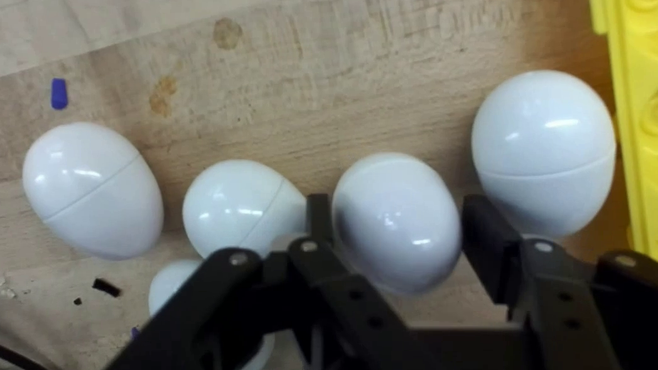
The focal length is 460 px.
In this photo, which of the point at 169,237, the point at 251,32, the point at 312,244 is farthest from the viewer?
the point at 169,237

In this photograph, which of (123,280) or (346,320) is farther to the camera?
(123,280)

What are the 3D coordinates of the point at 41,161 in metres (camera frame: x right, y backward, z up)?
(-0.110, -0.173, 0.009)

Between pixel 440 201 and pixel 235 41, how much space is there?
0.345ft

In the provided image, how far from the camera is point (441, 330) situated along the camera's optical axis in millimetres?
98

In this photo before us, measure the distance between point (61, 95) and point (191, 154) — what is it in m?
0.06

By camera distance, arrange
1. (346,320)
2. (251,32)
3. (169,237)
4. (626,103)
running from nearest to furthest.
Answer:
(346,320) → (626,103) → (251,32) → (169,237)

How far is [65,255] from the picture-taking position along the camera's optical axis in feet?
0.76

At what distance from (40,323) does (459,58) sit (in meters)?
0.25

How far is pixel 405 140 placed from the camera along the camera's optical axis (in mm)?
195

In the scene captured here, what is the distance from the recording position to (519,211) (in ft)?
0.52

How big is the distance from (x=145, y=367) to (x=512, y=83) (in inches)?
5.46

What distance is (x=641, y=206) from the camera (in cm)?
16.4

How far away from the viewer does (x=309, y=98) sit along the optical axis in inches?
7.60

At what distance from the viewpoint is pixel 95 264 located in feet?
0.76

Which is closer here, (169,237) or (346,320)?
(346,320)

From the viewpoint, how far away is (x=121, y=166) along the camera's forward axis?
0.595ft

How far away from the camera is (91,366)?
0.25 metres

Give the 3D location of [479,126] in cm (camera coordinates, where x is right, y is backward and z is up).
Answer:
(5.2, -16.2, 2.0)

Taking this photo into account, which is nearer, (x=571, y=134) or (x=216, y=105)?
(x=571, y=134)

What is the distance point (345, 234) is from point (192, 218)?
0.06 meters

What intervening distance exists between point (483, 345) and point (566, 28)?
13.6 centimetres

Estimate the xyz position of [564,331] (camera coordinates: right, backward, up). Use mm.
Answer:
(44, -88, -27)
